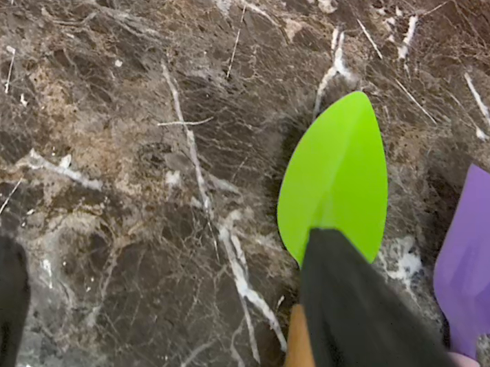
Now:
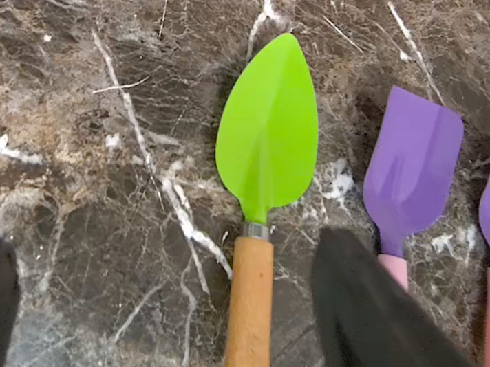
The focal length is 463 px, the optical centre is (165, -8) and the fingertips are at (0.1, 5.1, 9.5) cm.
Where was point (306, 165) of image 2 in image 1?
[371, 237]
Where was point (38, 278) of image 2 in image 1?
[86, 312]
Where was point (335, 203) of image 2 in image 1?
[400, 284]
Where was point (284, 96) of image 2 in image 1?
[353, 158]
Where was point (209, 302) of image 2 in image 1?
out of view
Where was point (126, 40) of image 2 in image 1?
[194, 76]
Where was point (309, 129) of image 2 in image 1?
[376, 198]
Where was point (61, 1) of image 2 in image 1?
[135, 29]
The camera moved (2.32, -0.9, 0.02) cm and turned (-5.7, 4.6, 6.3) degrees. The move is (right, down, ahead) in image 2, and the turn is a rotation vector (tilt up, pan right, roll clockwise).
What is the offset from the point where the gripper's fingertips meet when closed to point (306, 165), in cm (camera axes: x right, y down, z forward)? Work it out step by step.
In image 1: (371, 237)
Lens distortion: small
Without the rotation = (371, 237) rotated by (5.7, -4.6, -6.3) degrees = (341, 154)
Disparity in x = 341 - 306 = 35 px
Pixels from centre = 341 - 165 = 176 px
Depth = (focal length * move right - pixels from centre * move ahead) / disparity = (463 * 2.32 - 176 * 0.02) / 35 = (1074.16 - 3.52) / 35 = 1070.64 / 35 = 30.6 cm
Right of the camera: about 9.3 cm
Down from the camera: about 10.7 cm
From the fingertips = (right, down, depth) - fingertips = (9.3, 10.7, 30.6) - (0.1, 5.1, 9.5) = (9.2, 5.6, 21.1) cm
Would closing now pinch that exact spot? no
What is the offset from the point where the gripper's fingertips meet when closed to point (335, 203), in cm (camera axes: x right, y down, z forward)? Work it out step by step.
In image 1: (400, 284)
Lens distortion: small
Without the rotation = (400, 284) rotated by (5.7, -4.6, -6.3) degrees = (370, 191)
Disparity in x = 370 - 335 = 35 px
Pixels from centre = 370 - 165 = 205 px
Depth = (focal length * move right - pixels from centre * move ahead) / disparity = (463 * 2.32 - 205 * 0.02) / 35 = (1074.16 - 4.1) / 35 = 1070.06 / 35 = 30.6 cm
Right of the camera: about 11.2 cm
Down from the camera: about 13.0 cm
From the fingertips = (right, down, depth) - fingertips = (11.2, 13.0, 30.6) - (0.1, 5.1, 9.5) = (11.1, 7.9, 21.1) cm
Would closing now pinch that exact spot? no
